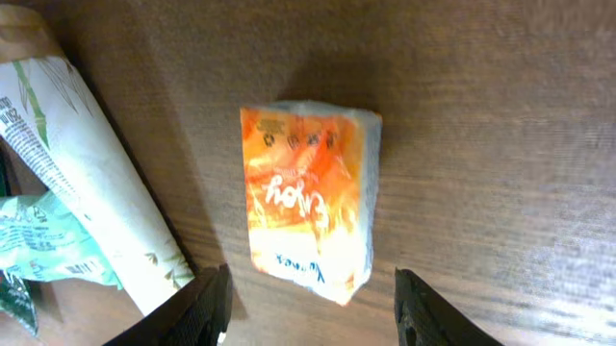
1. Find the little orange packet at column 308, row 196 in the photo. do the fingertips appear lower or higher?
Lower.
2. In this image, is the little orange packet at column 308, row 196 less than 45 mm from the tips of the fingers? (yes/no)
Yes.
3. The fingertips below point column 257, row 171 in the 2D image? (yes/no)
Yes.
